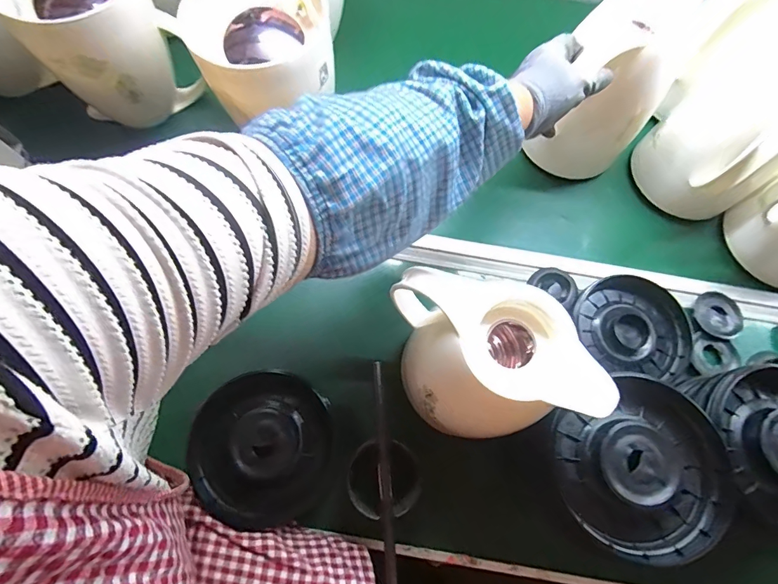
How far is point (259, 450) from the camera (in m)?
0.394
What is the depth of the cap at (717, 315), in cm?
51.9
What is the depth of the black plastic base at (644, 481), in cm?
34.0
